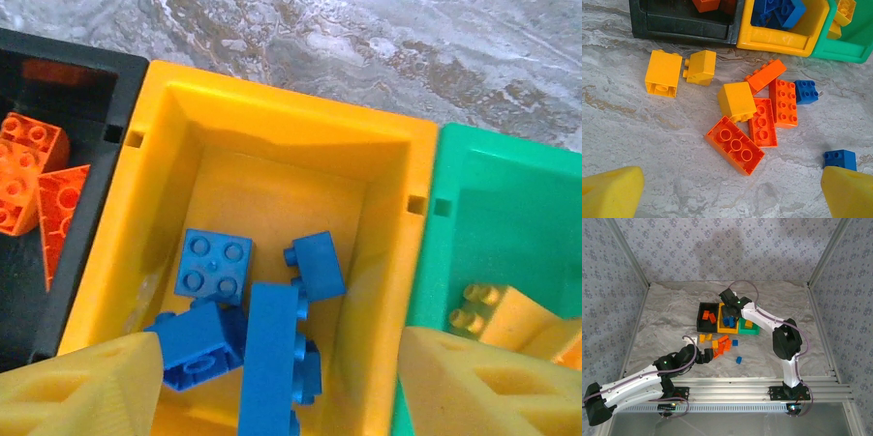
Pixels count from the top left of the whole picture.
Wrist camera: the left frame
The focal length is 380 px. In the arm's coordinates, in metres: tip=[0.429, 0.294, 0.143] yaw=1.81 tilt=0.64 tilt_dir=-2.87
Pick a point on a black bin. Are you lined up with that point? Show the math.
Black bin: pixel (91, 69)
Where the gripper would land if lowered straight down: (283, 324)
Offset right in the image: about -0.077 m
Offset up in the image: about 0.104 m
Image right, in the arm's axes = (cos(yaw), sin(yaw)) = (cos(1.81), sin(1.81)) = (-0.237, 0.972)
Image up, in the arm's axes = (-sin(yaw), cos(yaw)) = (-0.972, -0.237)
Move = offset right * image right + offset up * image up = -0.077 * (-0.237, 0.972) + 0.104 * (-0.972, -0.237) = (-0.083, -0.099) m
Goal = tip + move = (0.429, 0.294) + (-0.083, -0.099) = (0.346, 0.195) m
Distance to move = sqrt((-0.083)^2 + (-0.099)^2) = 0.129 m
Lined up (within 0.02 m)? 0.129 >= 0.02, so no
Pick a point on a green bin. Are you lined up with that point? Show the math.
Green bin: pixel (508, 167)
Where the gripper would land if lowered straight down: (283, 324)
Offset right in the image: about 0.093 m
Offset up in the image: about 0.060 m
Image right, in the arm's axes = (cos(yaw), sin(yaw)) = (cos(1.81), sin(1.81)) = (-0.237, 0.972)
Image up, in the arm's axes = (-sin(yaw), cos(yaw)) = (-0.972, -0.237)
Move = offset right * image right + offset up * image up = 0.093 * (-0.237, 0.972) + 0.060 * (-0.972, -0.237) = (-0.080, 0.076) m
Goal = tip + move = (0.429, 0.294) + (-0.080, 0.076) = (0.349, 0.370) m
Distance to move = sqrt((-0.080)^2 + 0.076^2) = 0.110 m
Lined up (within 0.02 m)? 0.110 >= 0.02, so no
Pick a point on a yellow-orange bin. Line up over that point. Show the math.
Yellow-orange bin: pixel (285, 103)
Where the gripper would land if lowered straight down: (283, 324)
Offset right in the image: about 0.003 m
Offset up in the image: about 0.086 m
Image right, in the arm's axes = (cos(yaw), sin(yaw)) = (cos(1.81), sin(1.81)) = (-0.237, 0.972)
Image up, in the arm's axes = (-sin(yaw), cos(yaw)) = (-0.972, -0.237)
Move = offset right * image right + offset up * image up = 0.003 * (-0.237, 0.972) + 0.086 * (-0.972, -0.237) = (-0.084, -0.017) m
Goal = tip + move = (0.429, 0.294) + (-0.084, -0.017) = (0.345, 0.277) m
Distance to move = sqrt((-0.084)^2 + (-0.017)^2) = 0.086 m
Lined up before moving (within 0.02 m)? 0.086 >= 0.02, so no
